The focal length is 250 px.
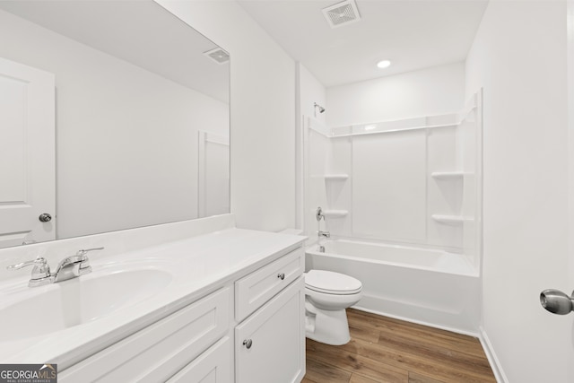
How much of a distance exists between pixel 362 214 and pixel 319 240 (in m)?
0.65

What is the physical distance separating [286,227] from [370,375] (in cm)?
130

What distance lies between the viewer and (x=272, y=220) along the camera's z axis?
2180 mm

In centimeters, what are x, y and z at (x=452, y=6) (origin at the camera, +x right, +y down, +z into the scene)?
(125, -139, 185)

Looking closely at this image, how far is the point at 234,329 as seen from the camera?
0.90 meters

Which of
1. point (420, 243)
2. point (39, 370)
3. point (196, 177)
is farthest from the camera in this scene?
point (420, 243)

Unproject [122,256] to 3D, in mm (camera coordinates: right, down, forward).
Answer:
(-697, 273, 1042)

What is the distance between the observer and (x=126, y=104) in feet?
3.67

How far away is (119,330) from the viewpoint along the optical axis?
0.53 meters

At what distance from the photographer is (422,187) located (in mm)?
2795

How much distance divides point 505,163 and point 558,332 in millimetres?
917

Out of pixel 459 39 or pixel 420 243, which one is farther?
pixel 420 243

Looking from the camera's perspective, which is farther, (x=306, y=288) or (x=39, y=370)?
(x=306, y=288)

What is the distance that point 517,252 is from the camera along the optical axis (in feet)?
4.15

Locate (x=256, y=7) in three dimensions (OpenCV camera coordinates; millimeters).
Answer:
(-232, -1376, 1842)

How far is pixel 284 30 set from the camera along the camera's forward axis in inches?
83.0

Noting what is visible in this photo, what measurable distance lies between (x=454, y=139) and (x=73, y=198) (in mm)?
3222

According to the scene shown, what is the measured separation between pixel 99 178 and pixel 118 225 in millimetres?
219

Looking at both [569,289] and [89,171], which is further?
[89,171]

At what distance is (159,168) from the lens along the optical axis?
4.19ft

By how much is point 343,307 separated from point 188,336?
4.50ft

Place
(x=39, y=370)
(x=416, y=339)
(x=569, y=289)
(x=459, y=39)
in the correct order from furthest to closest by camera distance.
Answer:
(x=459, y=39) > (x=416, y=339) > (x=569, y=289) > (x=39, y=370)

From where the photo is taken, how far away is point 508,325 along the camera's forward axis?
137 centimetres
